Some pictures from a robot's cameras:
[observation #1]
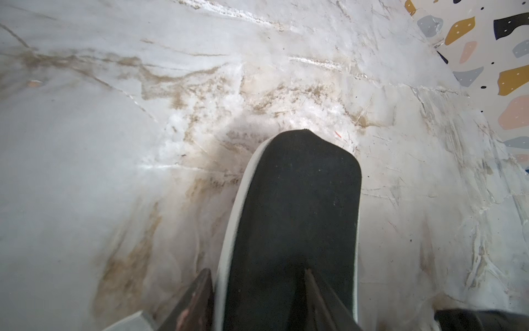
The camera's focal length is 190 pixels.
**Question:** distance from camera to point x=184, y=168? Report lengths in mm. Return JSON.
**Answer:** {"estimate_mm": 120}

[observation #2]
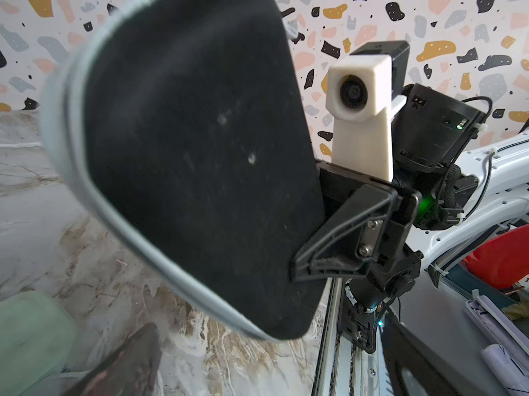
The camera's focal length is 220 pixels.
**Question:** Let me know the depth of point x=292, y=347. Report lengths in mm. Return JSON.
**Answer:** {"estimate_mm": 323}

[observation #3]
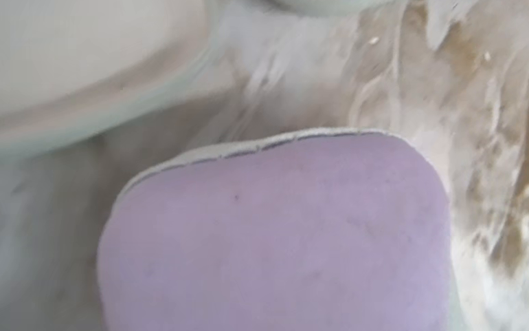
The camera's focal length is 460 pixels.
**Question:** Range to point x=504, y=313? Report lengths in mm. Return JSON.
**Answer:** {"estimate_mm": 133}

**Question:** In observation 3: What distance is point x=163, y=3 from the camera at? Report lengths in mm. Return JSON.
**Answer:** {"estimate_mm": 118}

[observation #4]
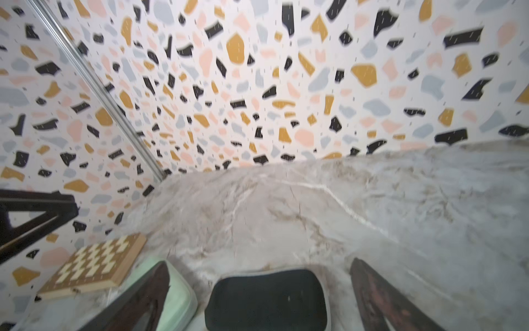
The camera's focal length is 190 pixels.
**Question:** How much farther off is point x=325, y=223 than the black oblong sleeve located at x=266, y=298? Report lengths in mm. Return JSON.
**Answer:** {"estimate_mm": 105}

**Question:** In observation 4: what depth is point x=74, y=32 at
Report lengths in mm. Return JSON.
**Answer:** {"estimate_mm": 609}

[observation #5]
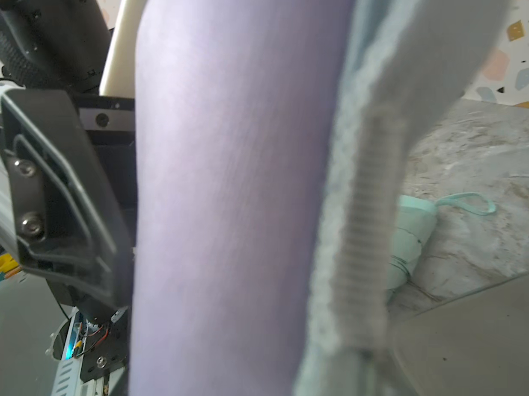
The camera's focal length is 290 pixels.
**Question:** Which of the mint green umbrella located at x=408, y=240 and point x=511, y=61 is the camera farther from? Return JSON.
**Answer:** {"estimate": "point x=511, y=61"}

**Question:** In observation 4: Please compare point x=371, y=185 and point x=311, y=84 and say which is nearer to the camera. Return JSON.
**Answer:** {"estimate": "point x=371, y=185"}

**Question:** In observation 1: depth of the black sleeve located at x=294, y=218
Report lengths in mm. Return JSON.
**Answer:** {"estimate_mm": 98}

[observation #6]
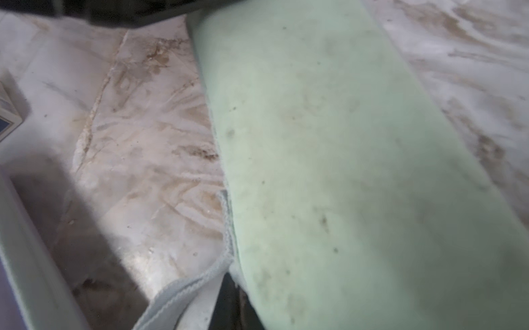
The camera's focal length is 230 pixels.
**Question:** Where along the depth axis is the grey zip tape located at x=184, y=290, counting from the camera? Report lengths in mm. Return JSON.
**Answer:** {"estimate_mm": 96}

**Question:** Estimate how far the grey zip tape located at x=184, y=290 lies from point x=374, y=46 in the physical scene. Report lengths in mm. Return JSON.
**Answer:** {"estimate_mm": 149}

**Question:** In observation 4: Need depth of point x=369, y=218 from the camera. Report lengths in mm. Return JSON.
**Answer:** {"estimate_mm": 347}

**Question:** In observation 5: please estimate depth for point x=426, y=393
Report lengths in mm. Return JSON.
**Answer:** {"estimate_mm": 274}

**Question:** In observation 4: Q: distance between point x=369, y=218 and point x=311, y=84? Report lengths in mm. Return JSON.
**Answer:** {"estimate_mm": 319}

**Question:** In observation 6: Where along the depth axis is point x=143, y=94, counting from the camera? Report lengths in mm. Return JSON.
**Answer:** {"estimate_mm": 140}

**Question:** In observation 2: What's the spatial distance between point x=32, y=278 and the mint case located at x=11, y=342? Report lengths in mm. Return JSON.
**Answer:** {"estimate_mm": 99}

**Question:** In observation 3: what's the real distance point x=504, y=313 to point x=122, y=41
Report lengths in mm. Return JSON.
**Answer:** {"estimate_mm": 129}

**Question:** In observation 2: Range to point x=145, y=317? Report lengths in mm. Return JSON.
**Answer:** {"estimate_mm": 279}

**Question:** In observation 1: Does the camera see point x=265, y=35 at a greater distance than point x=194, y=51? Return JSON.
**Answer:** {"estimate": true}

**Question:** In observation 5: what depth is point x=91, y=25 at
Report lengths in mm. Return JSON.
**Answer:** {"estimate_mm": 151}

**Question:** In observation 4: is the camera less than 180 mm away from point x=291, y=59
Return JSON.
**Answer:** {"estimate": false}

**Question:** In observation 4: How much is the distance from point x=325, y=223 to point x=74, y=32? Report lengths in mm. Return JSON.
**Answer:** {"estimate_mm": 934}

